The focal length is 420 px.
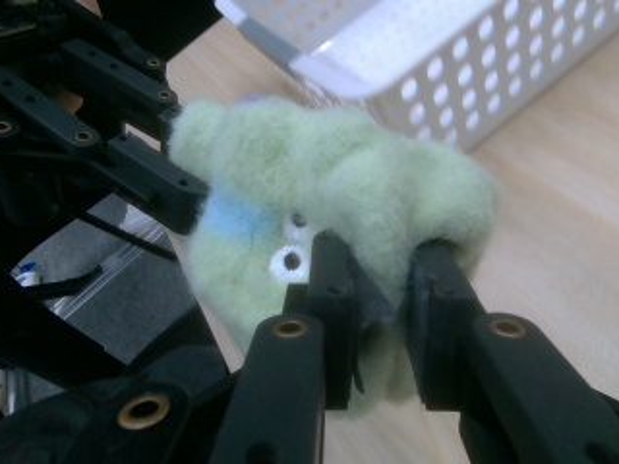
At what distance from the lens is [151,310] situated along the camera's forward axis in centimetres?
121.2

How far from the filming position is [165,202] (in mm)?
145

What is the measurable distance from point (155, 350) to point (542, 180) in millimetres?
415

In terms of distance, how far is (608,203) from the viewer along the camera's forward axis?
18.6 centimetres

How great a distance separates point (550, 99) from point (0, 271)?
49.8 centimetres

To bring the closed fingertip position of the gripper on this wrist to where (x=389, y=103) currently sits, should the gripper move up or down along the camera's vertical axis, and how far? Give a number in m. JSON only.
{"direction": "up", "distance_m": 0.063}

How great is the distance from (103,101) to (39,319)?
38.0 cm

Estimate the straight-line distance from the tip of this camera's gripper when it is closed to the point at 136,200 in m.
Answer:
0.09

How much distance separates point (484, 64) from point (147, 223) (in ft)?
4.29

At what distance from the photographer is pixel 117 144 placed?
0.14 metres

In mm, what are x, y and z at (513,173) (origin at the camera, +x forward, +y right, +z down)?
(217, 109, -31)

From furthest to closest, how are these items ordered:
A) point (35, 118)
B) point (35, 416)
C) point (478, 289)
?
1. point (35, 416)
2. point (478, 289)
3. point (35, 118)

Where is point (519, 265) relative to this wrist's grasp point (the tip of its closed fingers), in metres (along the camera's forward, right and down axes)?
(0.079, 0.083, 0.009)

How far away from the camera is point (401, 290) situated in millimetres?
86

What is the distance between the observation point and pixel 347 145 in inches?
3.52

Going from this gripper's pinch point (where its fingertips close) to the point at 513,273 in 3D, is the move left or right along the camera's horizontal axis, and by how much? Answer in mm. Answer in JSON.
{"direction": "right", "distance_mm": 80}

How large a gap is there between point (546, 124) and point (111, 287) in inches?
53.94

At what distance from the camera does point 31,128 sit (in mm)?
142

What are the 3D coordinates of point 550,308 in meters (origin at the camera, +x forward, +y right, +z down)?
(0.175, 0.104, 0.033)

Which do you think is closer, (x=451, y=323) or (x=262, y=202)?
(x=451, y=323)

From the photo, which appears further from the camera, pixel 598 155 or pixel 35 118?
pixel 598 155

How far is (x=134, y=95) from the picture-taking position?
0.558ft

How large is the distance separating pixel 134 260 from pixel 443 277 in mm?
1412

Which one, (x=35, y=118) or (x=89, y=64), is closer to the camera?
(x=35, y=118)

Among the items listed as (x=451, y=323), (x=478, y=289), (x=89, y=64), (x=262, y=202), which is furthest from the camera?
(x=478, y=289)

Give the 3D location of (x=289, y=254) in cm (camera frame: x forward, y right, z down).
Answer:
(9.5, -0.4, 0.5)

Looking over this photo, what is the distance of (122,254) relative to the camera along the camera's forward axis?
1.41 metres
